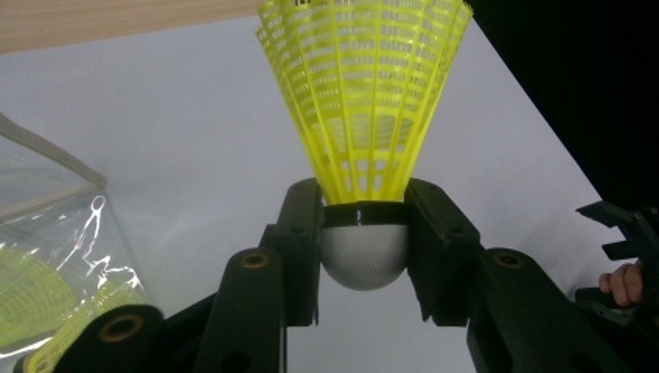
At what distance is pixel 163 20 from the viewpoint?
1.139 ft

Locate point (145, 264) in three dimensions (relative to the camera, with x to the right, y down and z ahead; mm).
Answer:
(-148, 63, 268)

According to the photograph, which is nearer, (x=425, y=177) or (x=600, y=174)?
(x=425, y=177)

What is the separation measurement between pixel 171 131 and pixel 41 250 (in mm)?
135

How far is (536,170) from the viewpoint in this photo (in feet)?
1.515

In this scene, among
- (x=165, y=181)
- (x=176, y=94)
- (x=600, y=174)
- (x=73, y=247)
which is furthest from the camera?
(x=600, y=174)

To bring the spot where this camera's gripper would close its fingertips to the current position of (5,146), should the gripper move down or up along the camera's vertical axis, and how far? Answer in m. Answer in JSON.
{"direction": "up", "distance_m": 0.036}

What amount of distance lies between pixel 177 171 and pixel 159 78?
0.098m

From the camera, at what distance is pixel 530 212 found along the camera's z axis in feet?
1.414

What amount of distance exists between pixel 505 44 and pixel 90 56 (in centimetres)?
62.2

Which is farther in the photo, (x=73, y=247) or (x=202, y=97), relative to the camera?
(x=202, y=97)

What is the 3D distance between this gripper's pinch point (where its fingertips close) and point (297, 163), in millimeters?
236

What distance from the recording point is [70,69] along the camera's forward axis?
29.8 cm

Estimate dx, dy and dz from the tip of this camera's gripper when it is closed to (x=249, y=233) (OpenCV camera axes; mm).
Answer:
(-82, 35, 191)

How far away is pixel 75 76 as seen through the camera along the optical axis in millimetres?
298

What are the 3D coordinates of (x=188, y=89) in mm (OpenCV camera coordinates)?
(-139, -96, 330)

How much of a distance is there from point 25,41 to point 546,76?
73.2cm

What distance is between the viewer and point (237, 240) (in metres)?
0.299

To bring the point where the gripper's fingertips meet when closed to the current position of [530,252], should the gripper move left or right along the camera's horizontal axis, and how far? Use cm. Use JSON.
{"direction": "right", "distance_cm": 23.5}

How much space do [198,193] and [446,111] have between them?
12.72 inches

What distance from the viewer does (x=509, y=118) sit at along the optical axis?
478 mm

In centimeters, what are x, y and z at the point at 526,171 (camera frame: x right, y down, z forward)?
(26.4, -2.0, 45.3)

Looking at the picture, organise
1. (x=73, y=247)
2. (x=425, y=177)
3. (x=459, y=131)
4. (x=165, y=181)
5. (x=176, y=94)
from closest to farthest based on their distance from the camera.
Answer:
(x=73, y=247) → (x=165, y=181) → (x=176, y=94) → (x=425, y=177) → (x=459, y=131)

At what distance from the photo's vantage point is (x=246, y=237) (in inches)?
11.91

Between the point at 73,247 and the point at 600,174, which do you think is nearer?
the point at 73,247

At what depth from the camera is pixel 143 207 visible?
0.925 feet

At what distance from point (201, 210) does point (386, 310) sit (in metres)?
0.195
